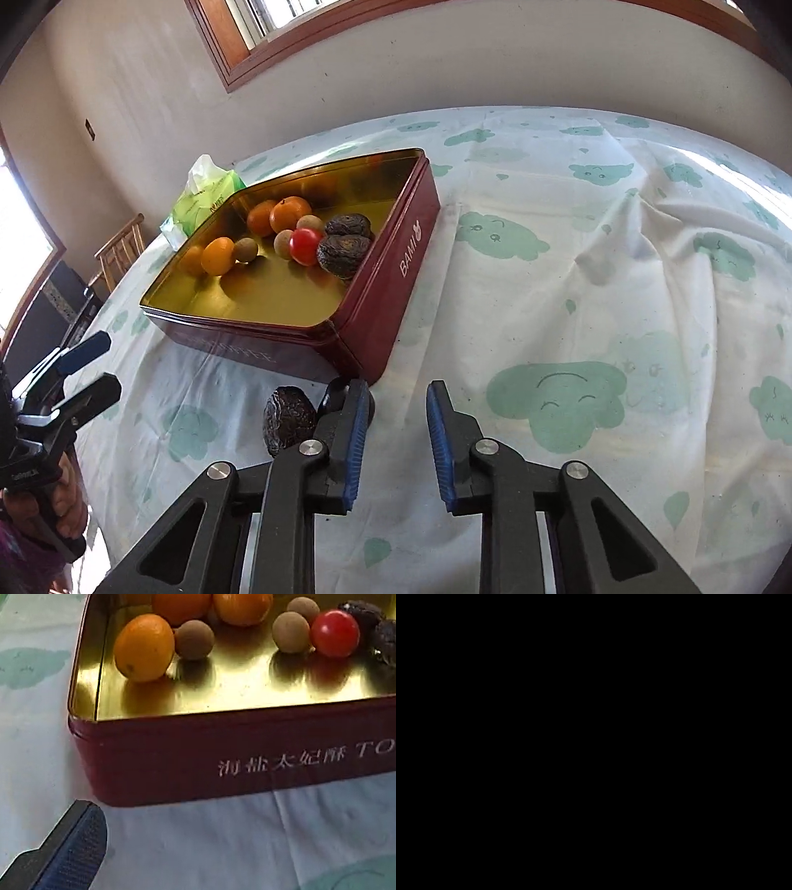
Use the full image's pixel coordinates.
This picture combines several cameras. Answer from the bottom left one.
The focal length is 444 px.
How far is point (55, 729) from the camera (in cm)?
21.8
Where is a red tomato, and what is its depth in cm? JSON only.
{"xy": [335, 633], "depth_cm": 26.7}
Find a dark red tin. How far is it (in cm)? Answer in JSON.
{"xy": [305, 751], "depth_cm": 18.5}
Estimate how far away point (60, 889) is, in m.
0.081
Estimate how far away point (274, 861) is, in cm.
17.1
